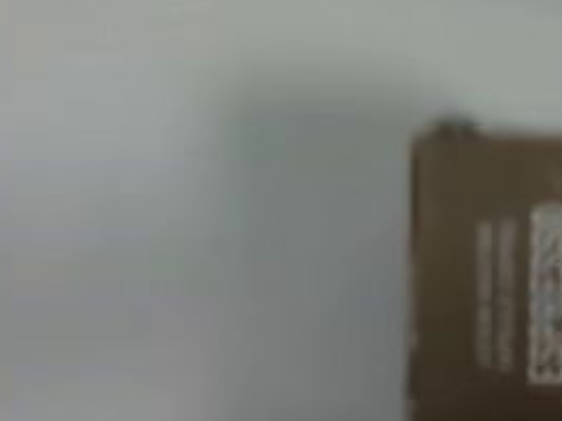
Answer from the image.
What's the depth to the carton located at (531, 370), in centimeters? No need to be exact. 15 cm
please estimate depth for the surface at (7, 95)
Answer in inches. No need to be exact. 9 in
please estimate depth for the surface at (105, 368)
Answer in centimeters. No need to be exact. 23 cm
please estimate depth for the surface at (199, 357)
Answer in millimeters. 223 mm
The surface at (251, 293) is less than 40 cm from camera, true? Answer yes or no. yes
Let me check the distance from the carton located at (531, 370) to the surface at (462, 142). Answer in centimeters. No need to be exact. 3 cm
